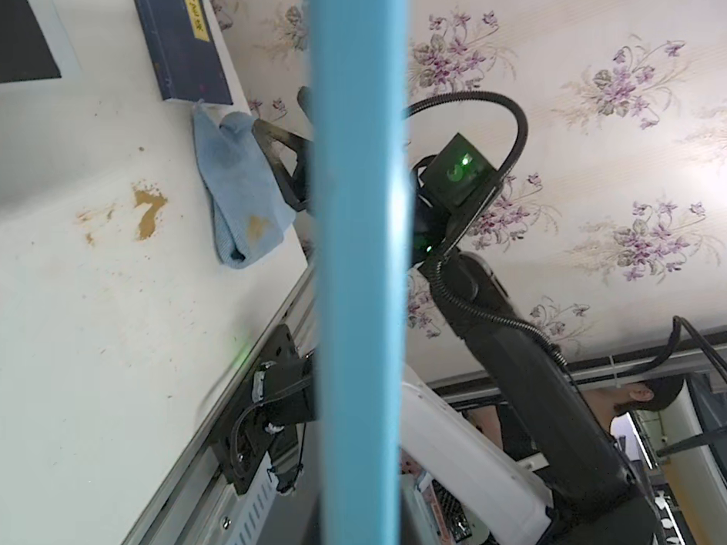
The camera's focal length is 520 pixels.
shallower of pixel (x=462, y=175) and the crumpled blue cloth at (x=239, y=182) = pixel (x=462, y=175)
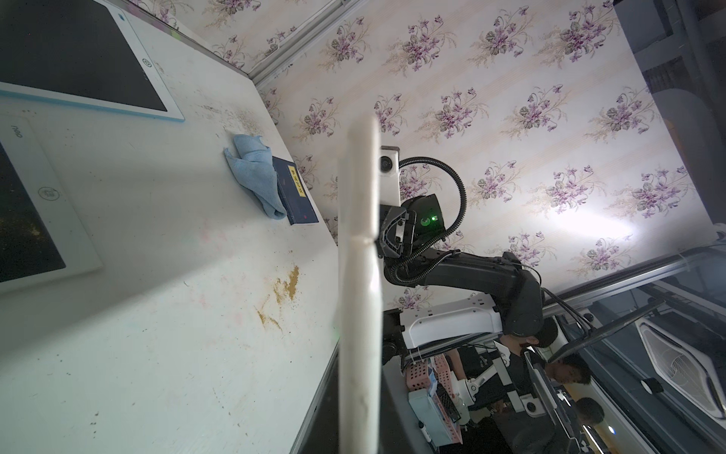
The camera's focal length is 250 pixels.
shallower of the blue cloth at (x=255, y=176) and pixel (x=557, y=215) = blue cloth at (x=255, y=176)
